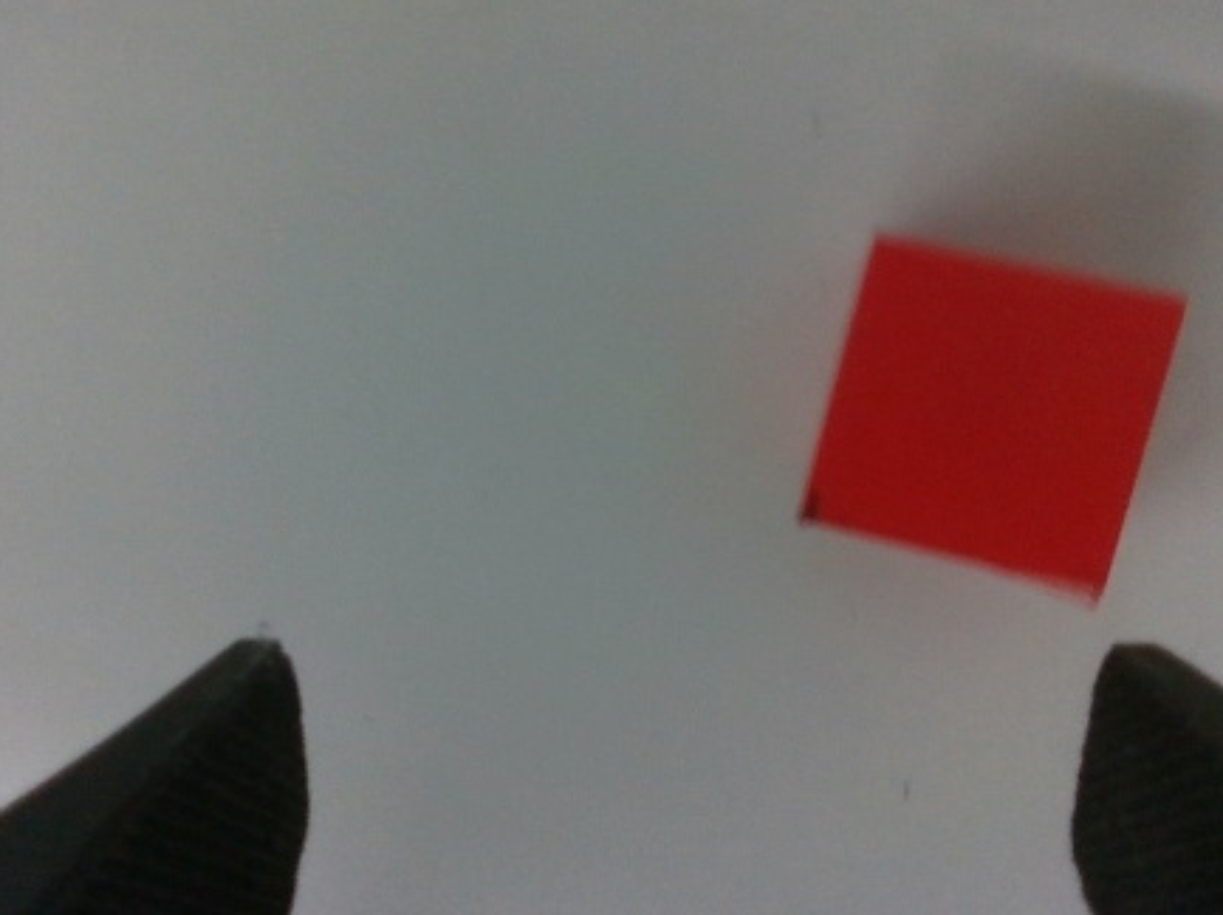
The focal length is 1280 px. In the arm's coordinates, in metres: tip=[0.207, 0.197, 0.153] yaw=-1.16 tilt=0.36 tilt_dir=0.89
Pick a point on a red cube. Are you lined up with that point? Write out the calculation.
Red cube: pixel (992, 413)
Where the gripper would land: (772, 531)
Gap right in the image ≈ 0.037 m
Gap up in the image ≈ 0.027 m
Image right, in the arm's axes = (cos(yaw), sin(yaw)) = (cos(-1.16), sin(-1.16)) = (0.399, -0.917)
Image up, in the arm's axes = (-sin(yaw), cos(yaw)) = (0.917, 0.399)
Move = gap right · image right + gap up · image up = 0.037 · (0.399, -0.917) + 0.027 · (0.917, 0.399) = (0.040, -0.023) m
Target = tip + move = (0.207, 0.197) + (0.040, -0.023) = (0.247, 0.174) m
Distance to move = √(0.040² + (-0.023)²) = 0.046 m
Lined up (within 0.02 m)? 0.046 ≥ 0.02, so no
